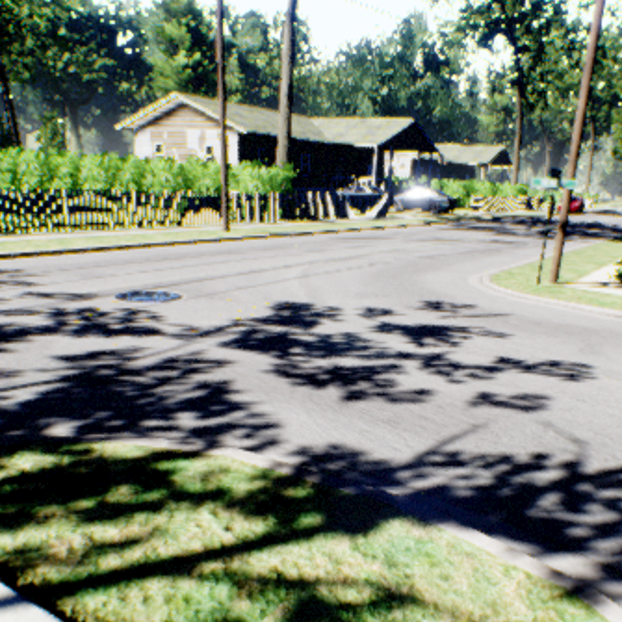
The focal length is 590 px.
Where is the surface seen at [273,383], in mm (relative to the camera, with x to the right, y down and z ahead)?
(-392, 822, 6605)

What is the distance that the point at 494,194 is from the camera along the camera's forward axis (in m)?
57.6

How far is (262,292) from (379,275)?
3713 millimetres

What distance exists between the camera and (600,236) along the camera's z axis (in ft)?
102

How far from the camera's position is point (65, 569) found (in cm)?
324

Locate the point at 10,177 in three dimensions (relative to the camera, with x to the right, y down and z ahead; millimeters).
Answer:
(-17227, -7362, 38528)

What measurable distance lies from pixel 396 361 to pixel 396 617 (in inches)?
194

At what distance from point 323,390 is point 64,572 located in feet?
11.7

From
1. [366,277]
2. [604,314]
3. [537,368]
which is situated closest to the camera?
[537,368]

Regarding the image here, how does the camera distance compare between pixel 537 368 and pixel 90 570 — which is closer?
pixel 90 570

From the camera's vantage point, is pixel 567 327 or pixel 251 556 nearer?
pixel 251 556

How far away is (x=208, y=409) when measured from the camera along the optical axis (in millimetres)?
5814

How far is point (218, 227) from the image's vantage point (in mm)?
23559

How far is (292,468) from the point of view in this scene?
175 inches

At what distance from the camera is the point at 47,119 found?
79676 millimetres

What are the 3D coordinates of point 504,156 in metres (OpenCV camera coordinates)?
(26.06, -20.13, 81.38)

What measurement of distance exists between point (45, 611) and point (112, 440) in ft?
6.70

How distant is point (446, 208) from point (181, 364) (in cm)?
3746

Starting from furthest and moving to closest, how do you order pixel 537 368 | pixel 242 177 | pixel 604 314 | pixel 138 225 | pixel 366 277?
1. pixel 242 177
2. pixel 138 225
3. pixel 366 277
4. pixel 604 314
5. pixel 537 368

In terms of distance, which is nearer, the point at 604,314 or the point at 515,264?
the point at 604,314

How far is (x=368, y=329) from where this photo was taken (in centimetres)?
918

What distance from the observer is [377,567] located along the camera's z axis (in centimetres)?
323

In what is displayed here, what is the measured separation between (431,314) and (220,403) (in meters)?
5.44
